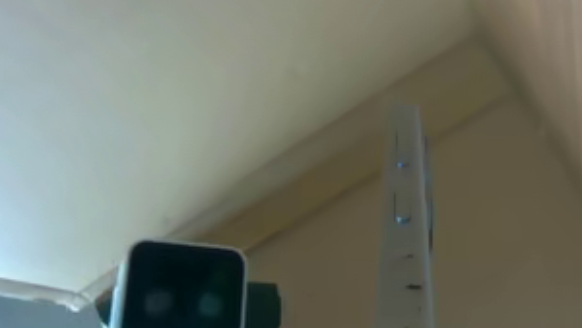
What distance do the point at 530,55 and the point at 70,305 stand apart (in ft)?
2.726

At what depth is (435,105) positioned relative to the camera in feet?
3.069

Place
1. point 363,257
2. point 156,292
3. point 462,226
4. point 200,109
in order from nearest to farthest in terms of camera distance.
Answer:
point 156,292 < point 200,109 < point 462,226 < point 363,257

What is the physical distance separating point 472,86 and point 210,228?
0.472 m

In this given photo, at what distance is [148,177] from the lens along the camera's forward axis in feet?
2.914

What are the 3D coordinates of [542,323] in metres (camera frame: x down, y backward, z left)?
(0.212, -0.789, -0.333)

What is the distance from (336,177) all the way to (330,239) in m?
0.096

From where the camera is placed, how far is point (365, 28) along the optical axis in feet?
2.658

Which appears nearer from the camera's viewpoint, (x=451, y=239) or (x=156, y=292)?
(x=156, y=292)

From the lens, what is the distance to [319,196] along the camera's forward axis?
985 mm

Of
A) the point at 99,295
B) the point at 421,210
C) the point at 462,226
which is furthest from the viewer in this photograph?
the point at 99,295

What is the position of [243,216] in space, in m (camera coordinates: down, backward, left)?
(0.084, -1.032, 0.070)

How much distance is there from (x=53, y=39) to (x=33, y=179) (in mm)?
223

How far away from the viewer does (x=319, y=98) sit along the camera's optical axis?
90.2 centimetres

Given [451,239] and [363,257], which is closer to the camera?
[451,239]

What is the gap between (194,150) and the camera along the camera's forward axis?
2.890ft

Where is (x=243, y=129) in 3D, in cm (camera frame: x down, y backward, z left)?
(-4.7, -88.8, 6.0)

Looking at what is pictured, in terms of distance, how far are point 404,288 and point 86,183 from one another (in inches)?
31.40

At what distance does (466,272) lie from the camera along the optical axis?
2.796 feet

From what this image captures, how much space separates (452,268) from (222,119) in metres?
0.376

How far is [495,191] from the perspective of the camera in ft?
2.852

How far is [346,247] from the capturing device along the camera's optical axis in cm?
95.1

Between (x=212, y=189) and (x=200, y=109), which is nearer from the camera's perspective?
(x=200, y=109)
